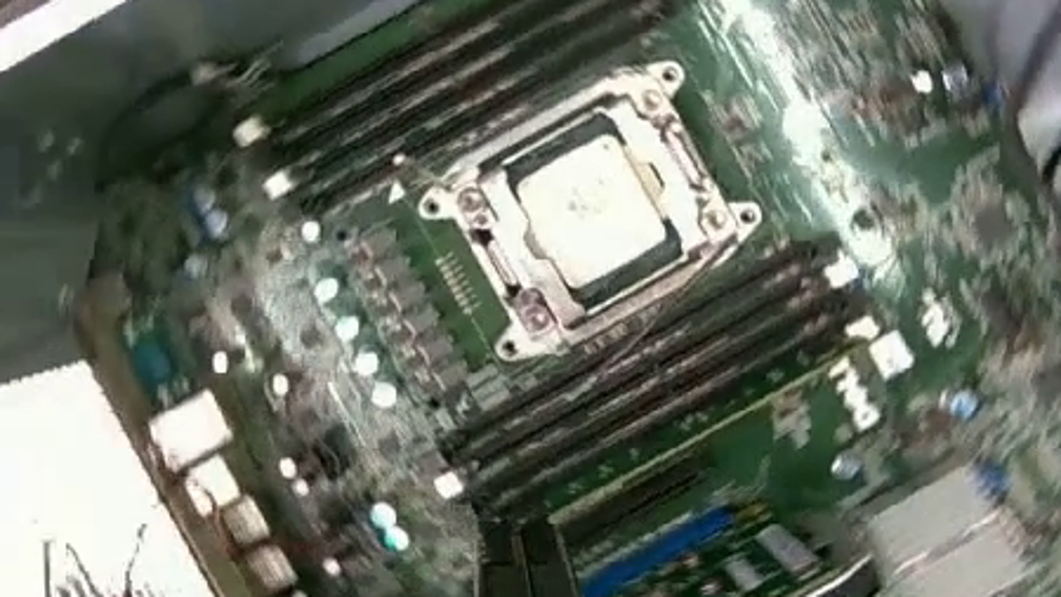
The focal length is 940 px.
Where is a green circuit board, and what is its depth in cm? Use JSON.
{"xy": [347, 317], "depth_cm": 31.8}
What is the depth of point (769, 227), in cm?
32.4
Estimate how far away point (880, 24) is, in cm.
32.5
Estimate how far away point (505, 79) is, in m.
0.323
